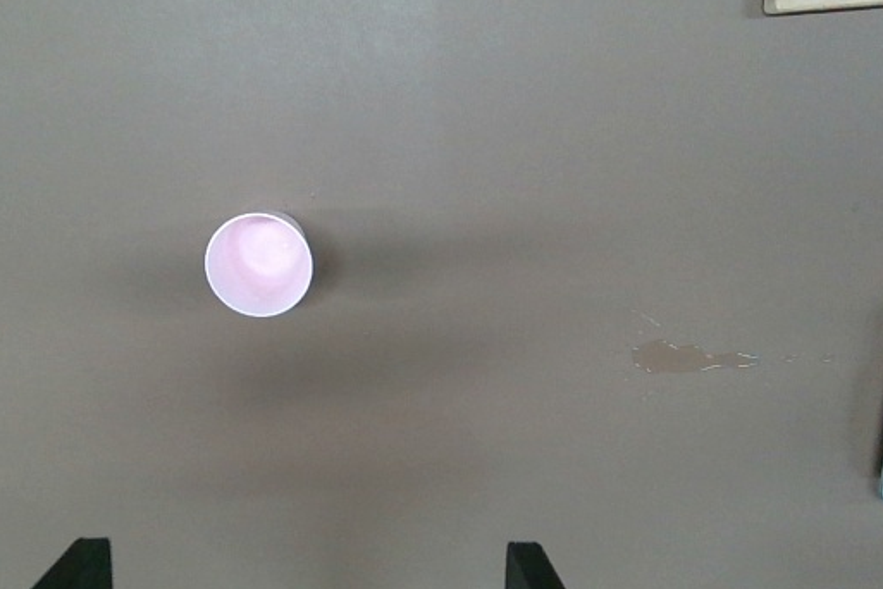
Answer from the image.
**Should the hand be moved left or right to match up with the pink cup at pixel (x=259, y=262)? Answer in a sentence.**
The side of the gripper that the pink cup at pixel (x=259, y=262) is on is the left.

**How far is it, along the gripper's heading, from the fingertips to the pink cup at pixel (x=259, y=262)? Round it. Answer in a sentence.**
The approach depth from the fingertips to the pink cup at pixel (x=259, y=262) is about 39 centimetres.

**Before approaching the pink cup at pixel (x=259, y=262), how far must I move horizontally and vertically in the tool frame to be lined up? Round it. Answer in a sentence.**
To line the gripper up with the pink cup at pixel (x=259, y=262) in its own frame, it should move 7 centimetres to the left and 6 centimetres up.

